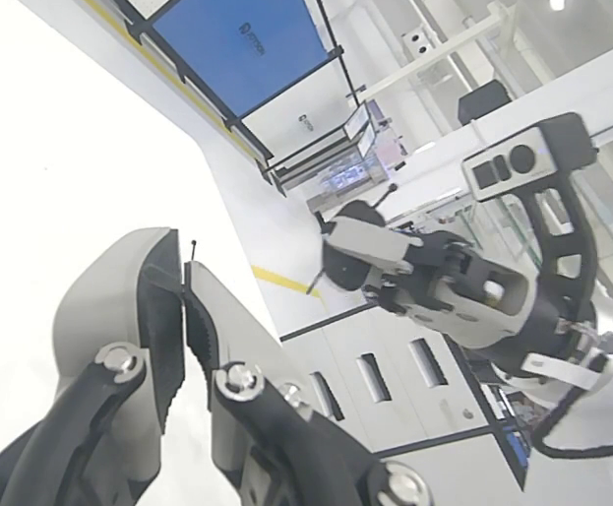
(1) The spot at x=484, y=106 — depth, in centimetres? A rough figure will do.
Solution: approx. 391 centimetres
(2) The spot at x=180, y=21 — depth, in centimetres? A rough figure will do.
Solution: approx. 239 centimetres
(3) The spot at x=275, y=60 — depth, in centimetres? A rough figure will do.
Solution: approx. 302 centimetres
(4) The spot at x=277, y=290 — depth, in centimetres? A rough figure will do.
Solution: approx. 296 centimetres
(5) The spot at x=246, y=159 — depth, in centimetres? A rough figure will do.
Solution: approx. 365 centimetres
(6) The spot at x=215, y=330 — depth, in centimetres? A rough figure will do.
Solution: approx. 10 centimetres
